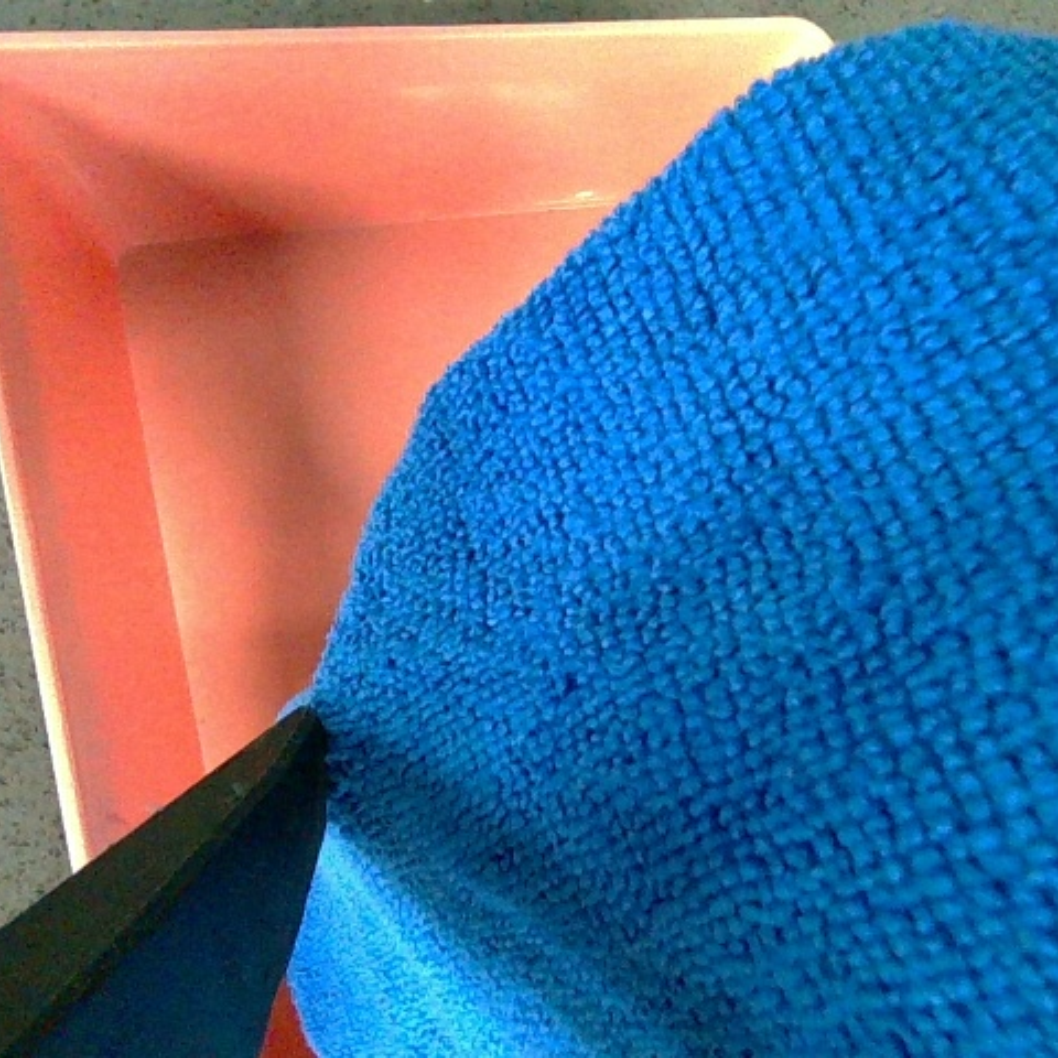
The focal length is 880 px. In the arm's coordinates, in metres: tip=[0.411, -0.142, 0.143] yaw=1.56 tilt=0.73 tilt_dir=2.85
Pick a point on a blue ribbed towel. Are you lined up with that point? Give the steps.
Blue ribbed towel: pixel (845, 554)
Where the gripper would land if lowered straight down: (673, 736)
Offset right in the picture ≈ 0.000 m
Offset up in the picture ≈ 0.015 m
Picture right, in the arm's axes = (cos(yaw), sin(yaw)) = (cos(1.56), sin(1.56)) = (0.011, 1.000)
Picture up, in the arm's axes = (-sin(yaw), cos(yaw)) = (-1.000, 0.011)
Move = offset right × picture right + offset up × picture up = 0.000 × (0.011, 1.000) + 0.015 × (-1.000, 0.011) = (-0.015, 0.000) m
Target = tip + move = (0.411, -0.142) + (-0.015, 0.000) = (0.396, -0.142) m
Distance to move = √((-0.015)² + 0.000²) = 0.015 m
Lined up (within 0.02 m)? 0.015 < 0.02, so yes
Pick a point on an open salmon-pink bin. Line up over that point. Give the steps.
Open salmon-pink bin: pixel (188, 419)
Where the gripper would land if lowered straight down: (673, 736)
Offset right in the picture ≈ -0.102 m
Offset up in the picture ≈ 0.094 m
Picture right, in the arm's axes = (cos(yaw), sin(yaw)) = (cos(1.56), sin(1.56)) = (0.011, 1.000)
Picture up, in the arm's axes = (-sin(yaw), cos(yaw)) = (-1.000, 0.011)
Move = offset right × picture right + offset up × picture up = -0.102 × (0.011, 1.000) + 0.094 × (-1.000, 0.011) = (-0.095, -0.101) m
Target = tip + move = (0.411, -0.142) + (-0.095, -0.101) = (0.316, -0.243) m
Distance to move = √((-0.095)² + (-0.101)²) = 0.139 m
Already lined up (within 0.02 m)? 0.139 ≥ 0.02, so no
